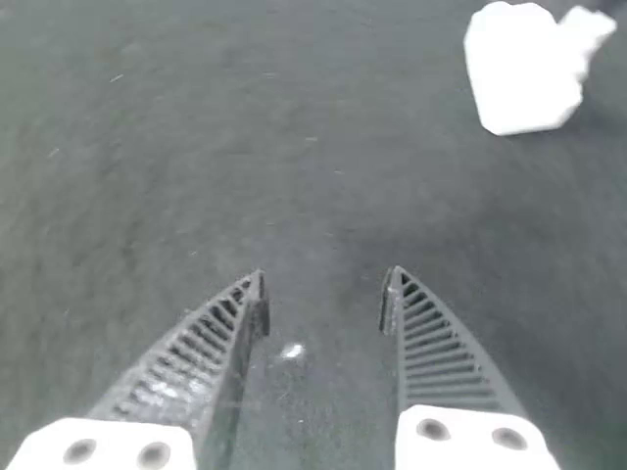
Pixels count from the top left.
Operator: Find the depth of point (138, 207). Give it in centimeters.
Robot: 19.9 centimeters
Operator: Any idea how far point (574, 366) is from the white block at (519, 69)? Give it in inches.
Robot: 4.3 inches
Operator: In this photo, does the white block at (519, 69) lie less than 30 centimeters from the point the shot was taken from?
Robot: yes
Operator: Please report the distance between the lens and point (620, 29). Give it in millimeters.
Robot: 190 millimeters
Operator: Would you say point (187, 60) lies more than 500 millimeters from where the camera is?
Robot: no
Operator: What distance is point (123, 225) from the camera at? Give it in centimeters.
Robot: 19.7 centimeters
